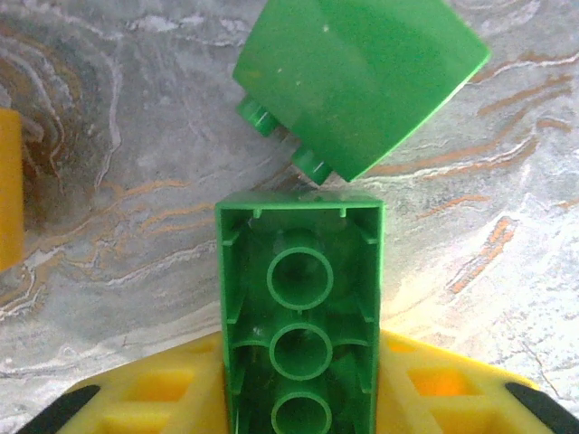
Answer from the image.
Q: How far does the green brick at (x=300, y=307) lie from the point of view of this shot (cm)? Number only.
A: 7.2
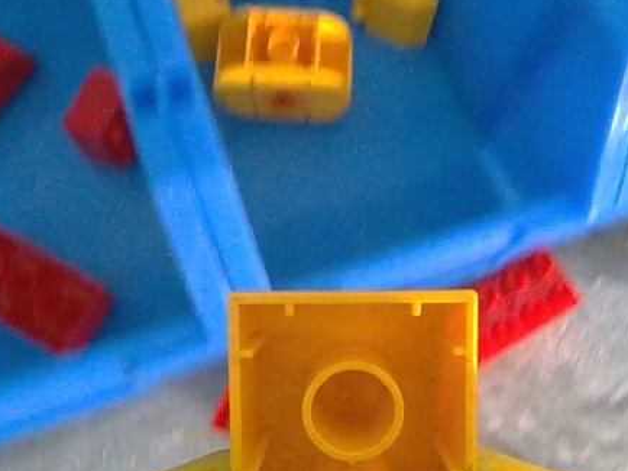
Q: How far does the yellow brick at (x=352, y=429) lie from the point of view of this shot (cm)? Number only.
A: 7.9
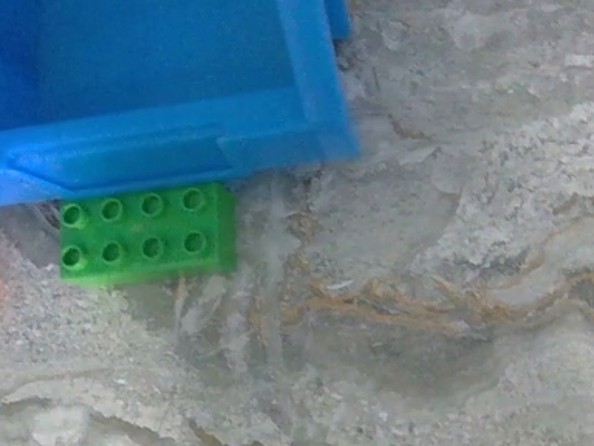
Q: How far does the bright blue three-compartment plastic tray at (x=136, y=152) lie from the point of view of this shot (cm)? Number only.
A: 20.6
